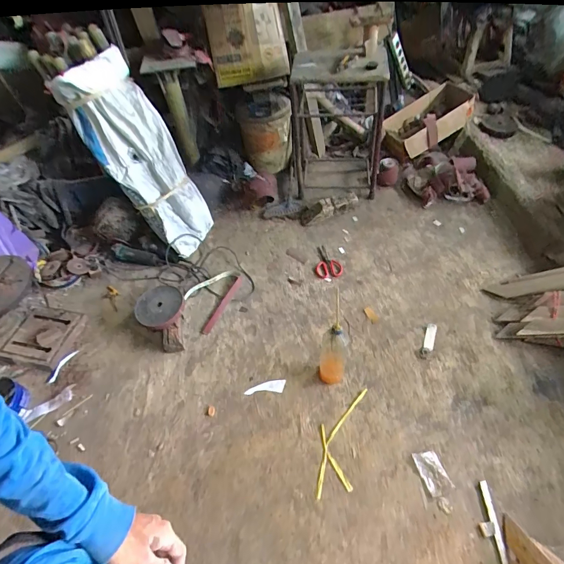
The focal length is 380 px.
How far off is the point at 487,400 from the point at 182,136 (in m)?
1.754

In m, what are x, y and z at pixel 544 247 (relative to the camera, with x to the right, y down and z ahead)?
(1.343, -0.175, 1.927)

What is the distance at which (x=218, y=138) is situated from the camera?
2089 millimetres

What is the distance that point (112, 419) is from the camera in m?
1.393

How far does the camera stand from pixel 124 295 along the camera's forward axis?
172.6 centimetres

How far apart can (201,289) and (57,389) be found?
68.5 centimetres

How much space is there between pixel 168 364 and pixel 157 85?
122.4 cm

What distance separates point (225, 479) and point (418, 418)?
26.99 inches

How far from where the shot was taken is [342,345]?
3.886 ft

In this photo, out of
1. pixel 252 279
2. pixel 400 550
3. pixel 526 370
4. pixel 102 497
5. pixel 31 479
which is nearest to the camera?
pixel 31 479

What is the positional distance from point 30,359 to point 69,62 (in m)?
1.260

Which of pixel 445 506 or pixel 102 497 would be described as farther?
pixel 445 506

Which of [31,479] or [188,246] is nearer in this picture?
[31,479]

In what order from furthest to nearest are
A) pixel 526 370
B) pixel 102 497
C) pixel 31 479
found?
1. pixel 526 370
2. pixel 102 497
3. pixel 31 479

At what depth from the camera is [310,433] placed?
1.286 meters

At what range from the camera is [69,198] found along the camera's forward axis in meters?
1.817

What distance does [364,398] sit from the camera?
133.9cm

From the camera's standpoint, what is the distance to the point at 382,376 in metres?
1.433

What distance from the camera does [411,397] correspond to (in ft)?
4.437

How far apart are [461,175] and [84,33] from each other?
1.946m

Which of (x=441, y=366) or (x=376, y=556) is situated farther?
(x=441, y=366)

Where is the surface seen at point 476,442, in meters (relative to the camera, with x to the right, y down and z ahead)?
(0.643, 0.531, 1.243)

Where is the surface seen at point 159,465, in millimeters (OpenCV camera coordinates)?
(-404, 609, 1245)
